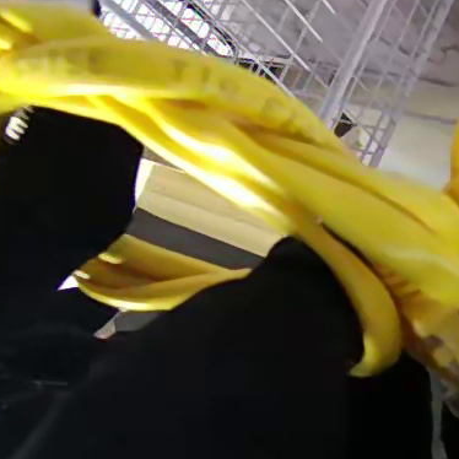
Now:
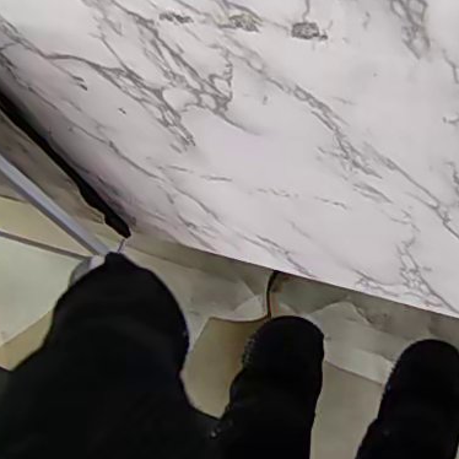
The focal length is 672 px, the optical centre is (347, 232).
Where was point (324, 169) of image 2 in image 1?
out of view
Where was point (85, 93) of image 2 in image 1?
out of view
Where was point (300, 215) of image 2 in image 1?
out of view
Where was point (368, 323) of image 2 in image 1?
out of view
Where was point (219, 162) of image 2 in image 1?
out of view
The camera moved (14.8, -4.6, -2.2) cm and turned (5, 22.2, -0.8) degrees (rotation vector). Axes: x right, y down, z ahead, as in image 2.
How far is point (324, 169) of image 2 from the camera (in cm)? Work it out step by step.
In image 1: out of view, so can't triangulate
Depth by eye ≈ 32.8 cm
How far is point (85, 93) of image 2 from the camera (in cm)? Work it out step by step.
In image 1: out of view, so can't triangulate
Depth by eye ≈ 33.8 cm
